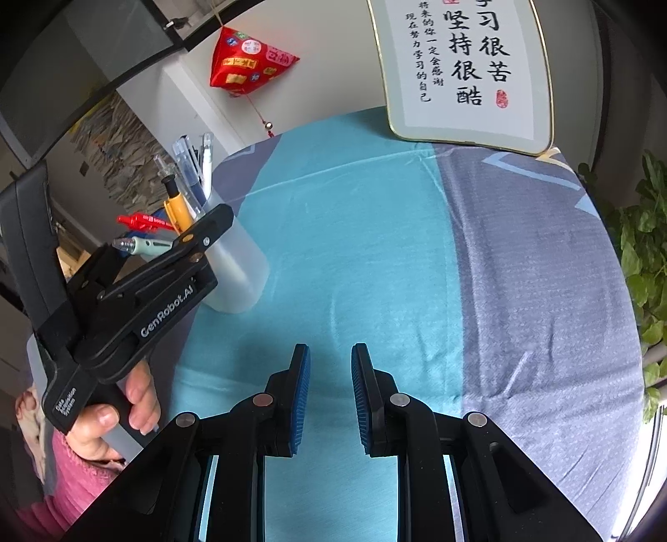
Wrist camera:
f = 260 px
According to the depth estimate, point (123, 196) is 42.0 inches from the camera.
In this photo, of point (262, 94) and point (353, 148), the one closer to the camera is point (353, 148).
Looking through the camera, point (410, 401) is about 3.0 inches away.
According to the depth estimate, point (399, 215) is 8.2 inches from the camera.
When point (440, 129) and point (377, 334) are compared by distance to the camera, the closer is point (377, 334).
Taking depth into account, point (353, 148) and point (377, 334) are 9.5 inches apart.
